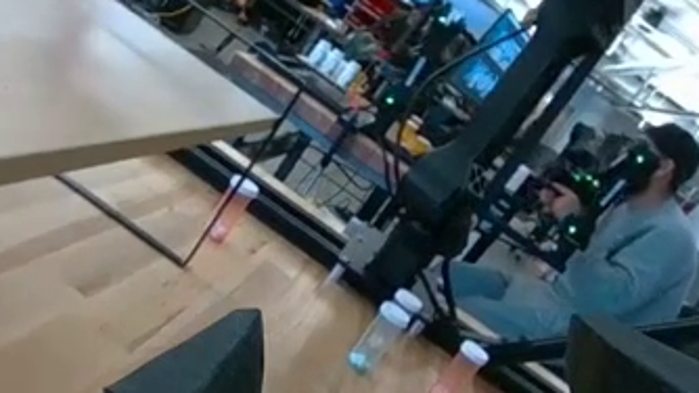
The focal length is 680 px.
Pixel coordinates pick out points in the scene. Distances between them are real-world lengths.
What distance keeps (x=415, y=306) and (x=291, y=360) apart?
0.152m

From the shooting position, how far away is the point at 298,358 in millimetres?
542

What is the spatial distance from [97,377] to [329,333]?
10.39 inches

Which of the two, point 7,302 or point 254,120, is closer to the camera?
point 7,302

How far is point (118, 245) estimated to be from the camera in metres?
0.528

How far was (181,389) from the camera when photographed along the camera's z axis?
75mm

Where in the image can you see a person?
(637,253)

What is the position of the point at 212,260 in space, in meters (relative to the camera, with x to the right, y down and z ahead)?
(-0.122, 0.057, 0.605)

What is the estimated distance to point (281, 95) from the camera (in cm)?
183.1

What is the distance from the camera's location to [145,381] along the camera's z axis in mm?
77

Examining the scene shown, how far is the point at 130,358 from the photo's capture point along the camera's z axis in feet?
1.356

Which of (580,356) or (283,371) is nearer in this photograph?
(580,356)

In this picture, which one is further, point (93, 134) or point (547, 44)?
point (547, 44)

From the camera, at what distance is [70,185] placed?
1.882ft

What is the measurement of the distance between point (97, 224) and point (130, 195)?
0.089 m

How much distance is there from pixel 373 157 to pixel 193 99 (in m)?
1.404

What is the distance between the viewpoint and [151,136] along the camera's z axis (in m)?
0.312

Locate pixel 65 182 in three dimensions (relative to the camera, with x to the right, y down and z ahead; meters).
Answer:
(-0.237, -0.011, 0.574)
